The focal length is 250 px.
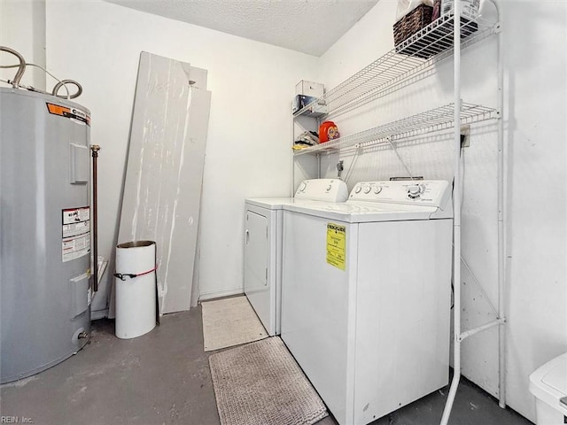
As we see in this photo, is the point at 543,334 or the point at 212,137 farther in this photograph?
the point at 212,137

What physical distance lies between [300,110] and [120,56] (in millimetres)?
1616

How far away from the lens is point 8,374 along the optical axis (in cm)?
132

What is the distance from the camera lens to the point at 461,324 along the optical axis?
4.63 ft

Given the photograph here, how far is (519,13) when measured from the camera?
1.13 meters

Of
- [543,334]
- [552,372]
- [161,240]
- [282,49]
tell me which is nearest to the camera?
[552,372]

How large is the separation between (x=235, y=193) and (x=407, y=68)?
5.78 feet

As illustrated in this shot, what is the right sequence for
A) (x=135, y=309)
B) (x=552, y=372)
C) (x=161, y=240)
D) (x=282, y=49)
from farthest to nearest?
(x=282, y=49), (x=161, y=240), (x=135, y=309), (x=552, y=372)

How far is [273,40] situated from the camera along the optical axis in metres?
2.49

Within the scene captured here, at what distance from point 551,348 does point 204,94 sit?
2752mm

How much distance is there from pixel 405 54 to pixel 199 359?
7.50ft

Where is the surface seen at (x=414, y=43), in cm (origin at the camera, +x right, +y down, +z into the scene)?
(73, -94, 138)

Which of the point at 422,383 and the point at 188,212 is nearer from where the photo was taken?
the point at 422,383

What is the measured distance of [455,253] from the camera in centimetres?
102

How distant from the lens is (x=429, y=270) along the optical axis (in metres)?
1.21

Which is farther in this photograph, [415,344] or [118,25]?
[118,25]

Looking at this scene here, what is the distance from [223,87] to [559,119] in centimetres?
236

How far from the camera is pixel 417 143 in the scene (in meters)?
1.65

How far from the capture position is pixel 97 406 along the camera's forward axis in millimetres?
1189

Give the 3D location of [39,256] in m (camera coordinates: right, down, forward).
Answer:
(-1.36, 0.24, 1.38)

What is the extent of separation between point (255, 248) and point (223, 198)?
0.66 meters

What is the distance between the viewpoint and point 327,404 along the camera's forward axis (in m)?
1.17

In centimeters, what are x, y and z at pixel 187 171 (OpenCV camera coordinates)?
(-85, -36, 218)
